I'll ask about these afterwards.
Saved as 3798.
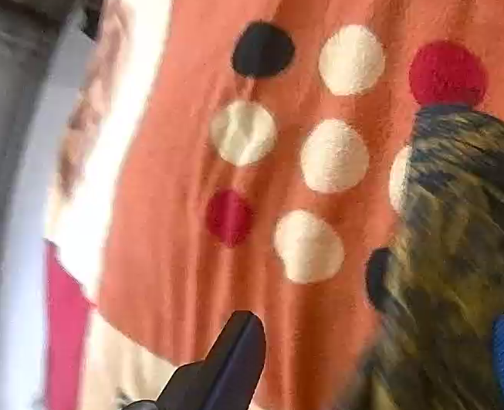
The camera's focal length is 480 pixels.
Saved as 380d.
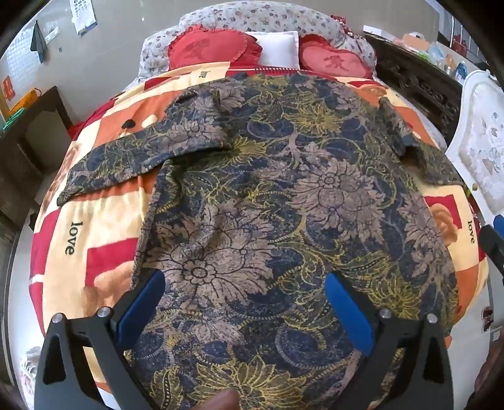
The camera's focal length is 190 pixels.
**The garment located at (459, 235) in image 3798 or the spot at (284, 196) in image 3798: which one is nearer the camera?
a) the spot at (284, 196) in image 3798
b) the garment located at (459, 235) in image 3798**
b)

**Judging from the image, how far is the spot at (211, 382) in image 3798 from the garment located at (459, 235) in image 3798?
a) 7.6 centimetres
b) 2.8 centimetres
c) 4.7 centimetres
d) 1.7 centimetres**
a)

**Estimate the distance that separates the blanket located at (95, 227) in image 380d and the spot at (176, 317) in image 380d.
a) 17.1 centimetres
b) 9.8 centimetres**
a)

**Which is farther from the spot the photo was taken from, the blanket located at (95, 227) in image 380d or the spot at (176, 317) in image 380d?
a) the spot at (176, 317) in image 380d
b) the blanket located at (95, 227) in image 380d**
b)

